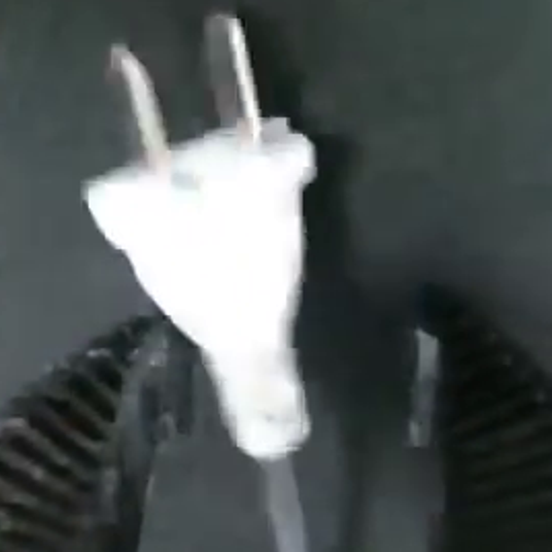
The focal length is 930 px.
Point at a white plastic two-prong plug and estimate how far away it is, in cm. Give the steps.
Location: (202, 217)
Opposite edges: (142, 287), (302, 192)
Span in pixels = sqrt((302 - 142)**2 + (287 - 192)**2) = 186 px
Real span ~ 2.3 cm
Depth = focal length * real span / span in pixels = 930 * 2.3 / 186 = 11.5 cm
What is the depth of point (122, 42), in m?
0.11
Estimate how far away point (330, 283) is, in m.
0.12
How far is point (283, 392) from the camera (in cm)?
11.6
